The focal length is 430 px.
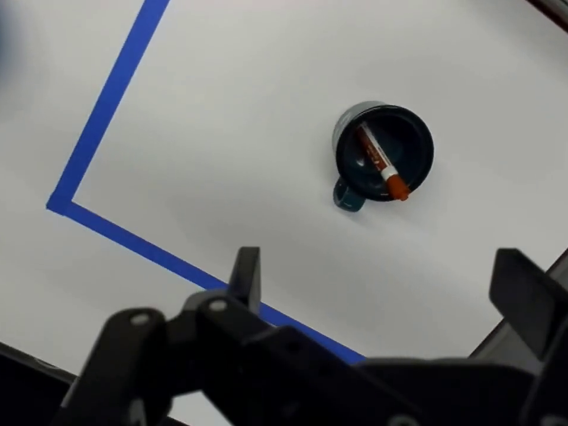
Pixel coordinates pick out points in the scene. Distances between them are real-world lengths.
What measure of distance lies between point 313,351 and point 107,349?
0.151ft

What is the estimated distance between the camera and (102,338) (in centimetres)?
10.2

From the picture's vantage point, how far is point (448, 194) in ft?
1.858

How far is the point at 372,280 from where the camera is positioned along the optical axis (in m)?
0.613

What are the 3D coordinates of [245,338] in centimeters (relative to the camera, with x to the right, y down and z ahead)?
(-0.9, 2.8, 9.7)

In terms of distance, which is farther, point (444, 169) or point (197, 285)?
point (197, 285)

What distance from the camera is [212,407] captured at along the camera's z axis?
2.296ft

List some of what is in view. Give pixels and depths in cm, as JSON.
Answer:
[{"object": "marker", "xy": [377, 155], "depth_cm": 47.7}]

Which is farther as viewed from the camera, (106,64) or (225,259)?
(225,259)

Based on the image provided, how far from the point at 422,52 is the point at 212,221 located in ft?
1.097

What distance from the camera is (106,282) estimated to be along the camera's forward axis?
2.029 feet

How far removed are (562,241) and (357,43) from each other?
38.9 cm

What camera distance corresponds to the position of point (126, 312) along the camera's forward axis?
10.9 cm

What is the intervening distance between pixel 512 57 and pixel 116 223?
537 millimetres

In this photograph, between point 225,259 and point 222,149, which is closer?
point 222,149

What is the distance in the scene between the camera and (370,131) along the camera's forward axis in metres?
0.493

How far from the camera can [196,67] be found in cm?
51.5

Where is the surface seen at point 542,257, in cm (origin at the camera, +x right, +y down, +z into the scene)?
(36.0, 6.1, 59.8)
